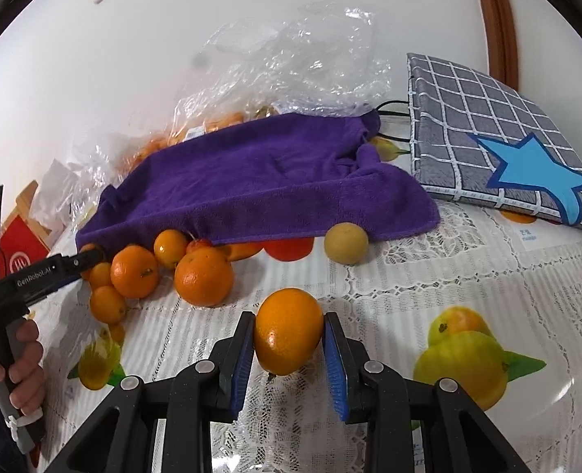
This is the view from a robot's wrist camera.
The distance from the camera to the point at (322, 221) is 17.5 cm.
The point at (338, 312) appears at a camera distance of 13.5 cm.
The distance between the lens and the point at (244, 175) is 27.4 cm.
